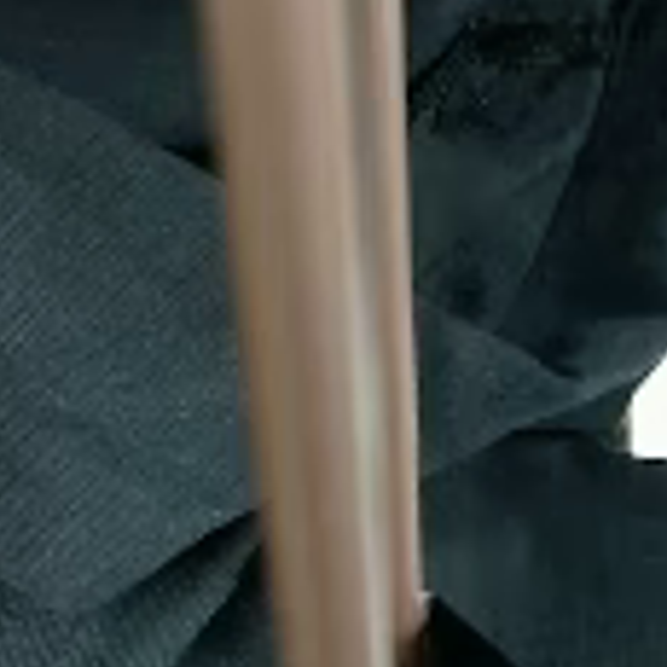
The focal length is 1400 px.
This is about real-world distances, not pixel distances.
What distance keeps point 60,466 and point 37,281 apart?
2.5cm

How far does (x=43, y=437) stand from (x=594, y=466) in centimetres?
10.4

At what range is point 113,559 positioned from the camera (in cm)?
19.3

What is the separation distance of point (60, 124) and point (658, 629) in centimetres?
13.4

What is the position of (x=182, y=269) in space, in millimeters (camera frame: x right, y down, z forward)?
(-20, -8, 189)

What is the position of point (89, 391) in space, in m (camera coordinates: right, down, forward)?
(-0.033, 0.008, 0.189)

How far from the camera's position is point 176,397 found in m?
0.191

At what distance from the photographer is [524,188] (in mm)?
246

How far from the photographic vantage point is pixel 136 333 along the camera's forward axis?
18.9 cm

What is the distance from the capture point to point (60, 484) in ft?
0.618

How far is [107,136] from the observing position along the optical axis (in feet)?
0.617

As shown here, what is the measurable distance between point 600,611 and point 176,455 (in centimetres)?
9.0

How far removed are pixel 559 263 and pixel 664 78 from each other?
0.123ft

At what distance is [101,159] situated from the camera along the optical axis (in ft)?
0.617

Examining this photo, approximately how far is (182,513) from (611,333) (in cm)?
8.8

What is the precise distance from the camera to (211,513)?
0.643 ft

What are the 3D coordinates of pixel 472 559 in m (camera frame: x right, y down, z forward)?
(0.024, 0.039, 0.237)

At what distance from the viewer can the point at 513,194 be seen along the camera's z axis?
9.65 inches
